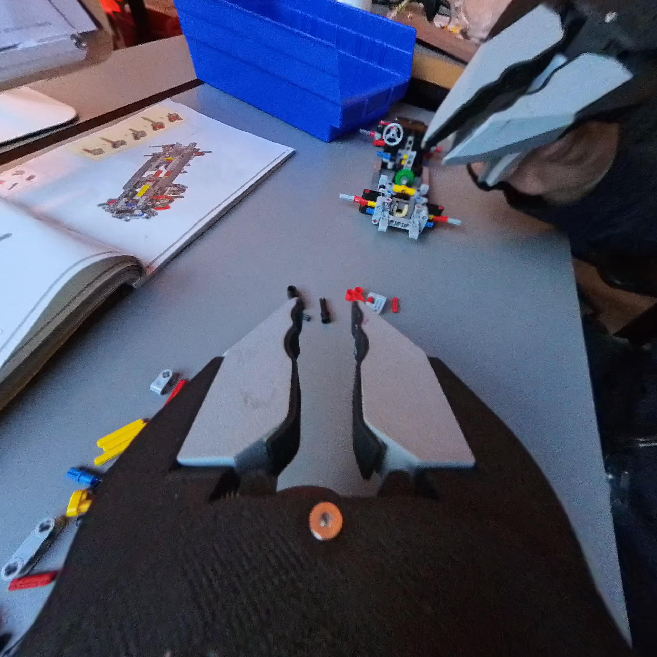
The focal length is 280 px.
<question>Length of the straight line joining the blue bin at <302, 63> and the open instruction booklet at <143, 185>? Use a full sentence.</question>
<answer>The Euclidean distance from the blue bin at <302, 63> to the open instruction booklet at <143, 185> measures 241 millimeters.</answer>
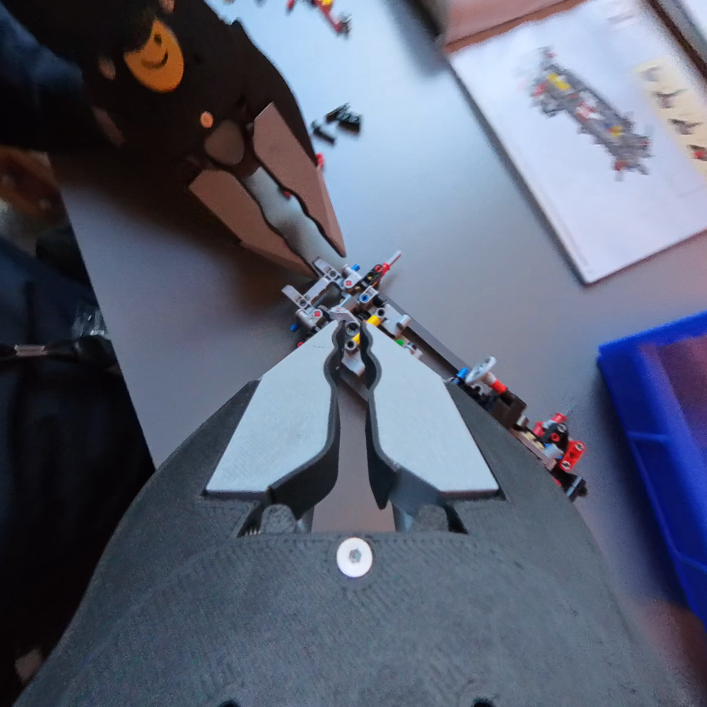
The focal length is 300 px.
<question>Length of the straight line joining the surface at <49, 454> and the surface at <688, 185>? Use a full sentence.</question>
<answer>The Euclidean distance from the surface at <49, 454> to the surface at <688, 185> measures 552 millimeters.</answer>
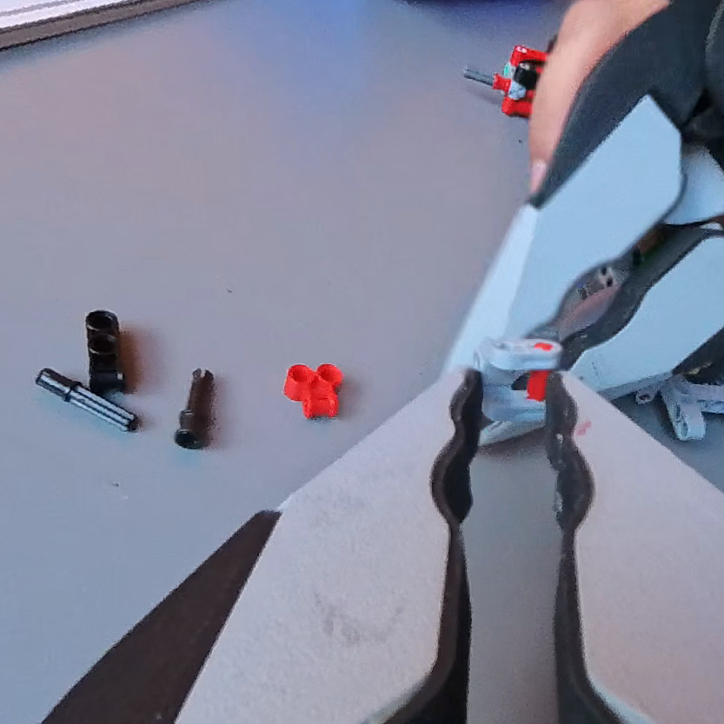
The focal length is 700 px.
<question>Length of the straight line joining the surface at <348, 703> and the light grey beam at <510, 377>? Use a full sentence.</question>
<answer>The Euclidean distance from the surface at <348, 703> to the light grey beam at <510, 377> measures 89 millimeters.</answer>
